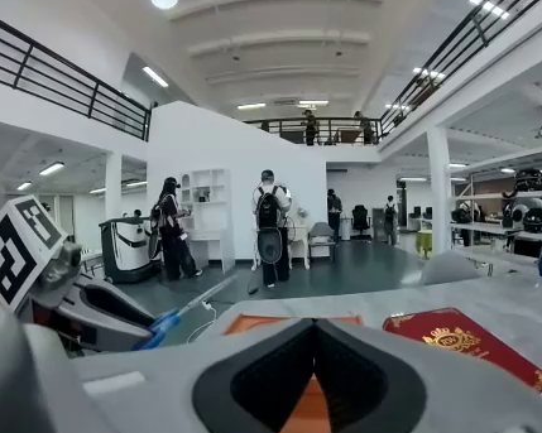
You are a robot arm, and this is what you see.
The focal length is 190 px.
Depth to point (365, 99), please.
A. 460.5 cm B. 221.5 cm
A
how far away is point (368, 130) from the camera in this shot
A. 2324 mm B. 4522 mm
B
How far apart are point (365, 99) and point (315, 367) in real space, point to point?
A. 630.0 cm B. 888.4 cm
A
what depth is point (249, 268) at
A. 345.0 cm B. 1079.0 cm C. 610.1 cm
A
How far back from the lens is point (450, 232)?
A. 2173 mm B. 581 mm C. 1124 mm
A
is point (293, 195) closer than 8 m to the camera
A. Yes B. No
A
